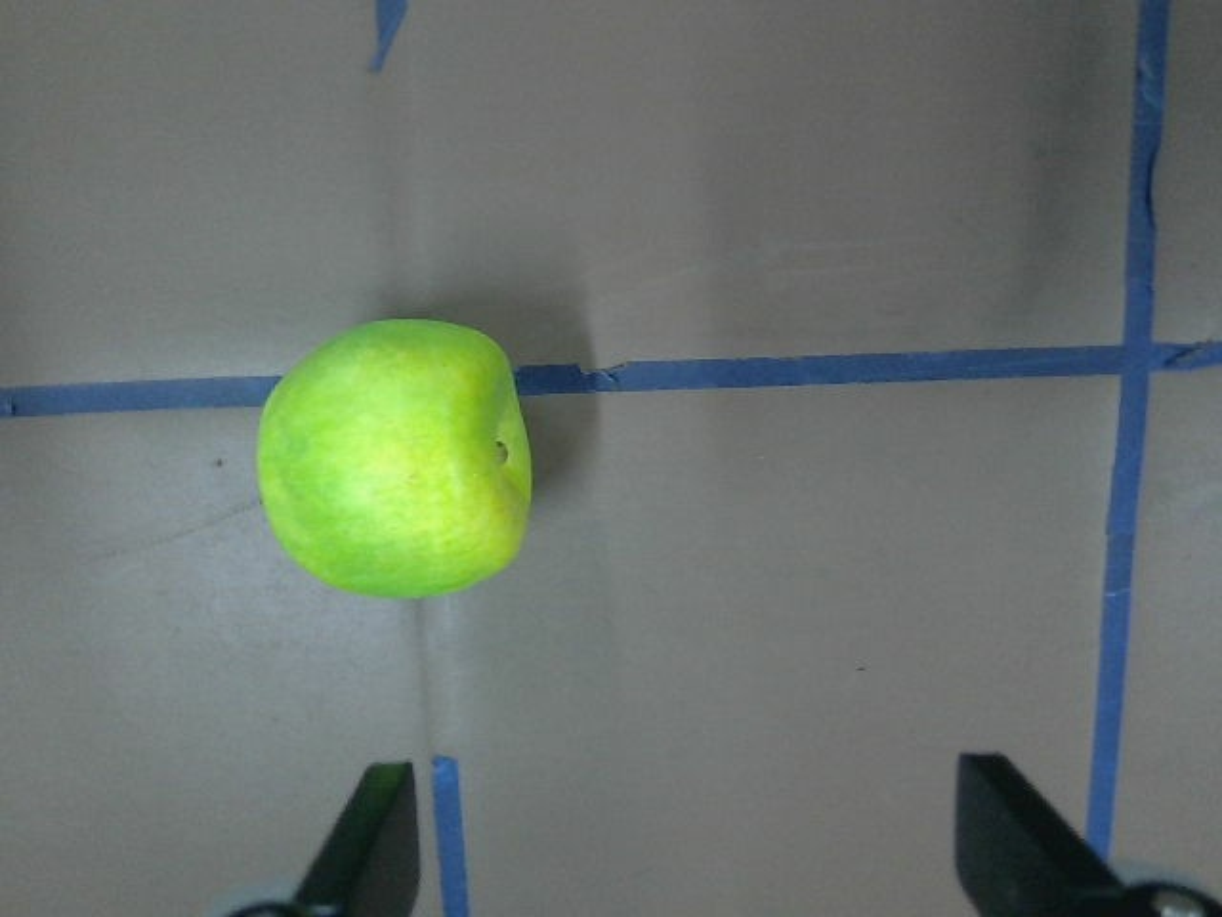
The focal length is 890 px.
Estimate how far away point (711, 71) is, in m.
0.283
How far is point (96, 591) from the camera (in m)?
0.310
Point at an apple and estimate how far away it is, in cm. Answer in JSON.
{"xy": [394, 461], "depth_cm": 23.2}
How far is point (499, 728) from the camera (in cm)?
32.4
